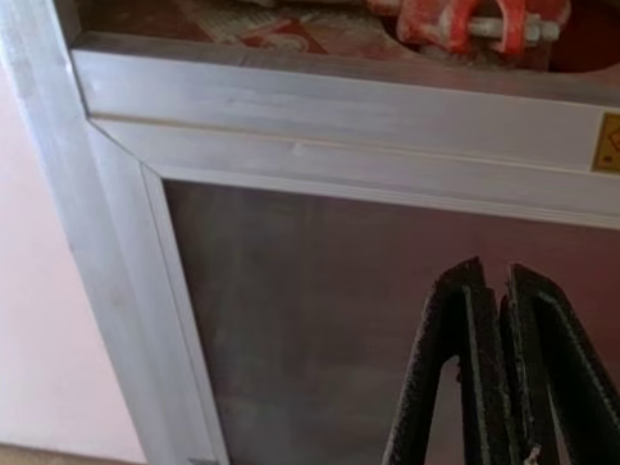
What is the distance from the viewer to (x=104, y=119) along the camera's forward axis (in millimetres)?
475

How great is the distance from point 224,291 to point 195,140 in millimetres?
116

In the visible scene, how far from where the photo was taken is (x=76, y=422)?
111.6 cm

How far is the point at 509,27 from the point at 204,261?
23.4 centimetres

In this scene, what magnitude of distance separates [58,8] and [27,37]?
2.6 cm

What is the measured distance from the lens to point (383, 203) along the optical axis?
463 mm

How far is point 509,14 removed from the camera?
414 mm

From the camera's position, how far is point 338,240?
49.1cm

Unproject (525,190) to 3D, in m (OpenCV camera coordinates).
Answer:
(0.114, -0.023, 0.431)

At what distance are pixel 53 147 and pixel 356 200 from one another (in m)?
0.174

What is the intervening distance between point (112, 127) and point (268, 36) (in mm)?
99

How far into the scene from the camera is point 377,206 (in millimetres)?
465

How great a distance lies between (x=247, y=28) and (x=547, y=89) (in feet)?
0.585

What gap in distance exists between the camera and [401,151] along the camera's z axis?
0.438 meters

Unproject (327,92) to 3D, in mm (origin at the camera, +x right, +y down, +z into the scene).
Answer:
(11, -70, 429)

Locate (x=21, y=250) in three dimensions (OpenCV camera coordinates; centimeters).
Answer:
(-29.4, 2.1, 91.4)

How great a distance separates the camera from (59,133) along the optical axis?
490 millimetres

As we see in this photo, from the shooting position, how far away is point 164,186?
1.632 ft
